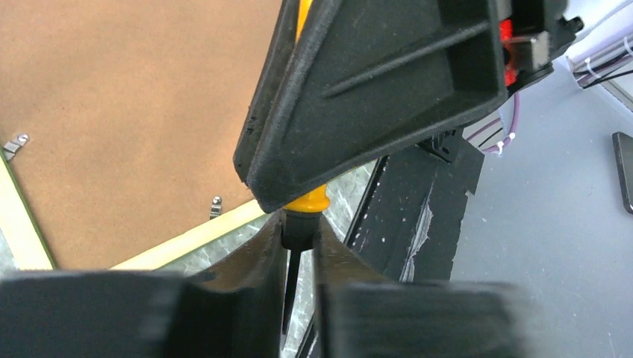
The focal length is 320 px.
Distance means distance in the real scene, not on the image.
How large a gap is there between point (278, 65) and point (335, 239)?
0.058 meters

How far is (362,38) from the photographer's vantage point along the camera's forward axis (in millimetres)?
86

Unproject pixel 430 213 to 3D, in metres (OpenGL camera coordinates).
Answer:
(0.125, -0.036, -0.352)

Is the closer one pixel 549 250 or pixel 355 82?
pixel 355 82

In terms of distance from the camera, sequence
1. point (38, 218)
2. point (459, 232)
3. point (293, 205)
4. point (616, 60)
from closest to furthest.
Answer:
point (293, 205)
point (38, 218)
point (459, 232)
point (616, 60)

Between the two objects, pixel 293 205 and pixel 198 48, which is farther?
pixel 198 48

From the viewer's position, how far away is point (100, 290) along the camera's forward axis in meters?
0.033

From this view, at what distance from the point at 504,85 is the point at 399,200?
0.262 metres

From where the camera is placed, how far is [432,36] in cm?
9.2

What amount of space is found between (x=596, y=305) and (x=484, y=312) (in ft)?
1.770

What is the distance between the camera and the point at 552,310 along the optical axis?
383 millimetres

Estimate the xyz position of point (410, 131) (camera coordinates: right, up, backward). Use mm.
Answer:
(29, 15, -97)

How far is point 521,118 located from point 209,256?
478 mm

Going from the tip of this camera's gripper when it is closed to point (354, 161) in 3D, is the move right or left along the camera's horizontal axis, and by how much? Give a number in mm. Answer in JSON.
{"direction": "right", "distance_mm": 18}

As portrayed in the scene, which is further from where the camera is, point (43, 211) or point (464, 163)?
point (464, 163)

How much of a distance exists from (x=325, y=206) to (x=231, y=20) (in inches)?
11.47

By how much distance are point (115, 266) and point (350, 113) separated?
8.34 inches

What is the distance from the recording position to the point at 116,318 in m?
0.031

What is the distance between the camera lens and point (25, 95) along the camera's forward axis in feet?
0.786

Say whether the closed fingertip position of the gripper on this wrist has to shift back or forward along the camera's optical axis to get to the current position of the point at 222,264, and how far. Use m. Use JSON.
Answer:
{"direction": "back", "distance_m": 0.062}

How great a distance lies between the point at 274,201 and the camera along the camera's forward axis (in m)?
0.095

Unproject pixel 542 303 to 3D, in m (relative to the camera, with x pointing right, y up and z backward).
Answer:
(0.271, -0.146, -0.380)

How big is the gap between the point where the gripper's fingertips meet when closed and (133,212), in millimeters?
160

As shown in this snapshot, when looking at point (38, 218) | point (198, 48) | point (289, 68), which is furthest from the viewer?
point (198, 48)

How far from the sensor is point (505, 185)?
0.420m

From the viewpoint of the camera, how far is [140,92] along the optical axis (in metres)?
0.270

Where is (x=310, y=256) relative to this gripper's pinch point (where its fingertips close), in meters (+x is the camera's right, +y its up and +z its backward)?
(0.001, -0.052, -0.146)
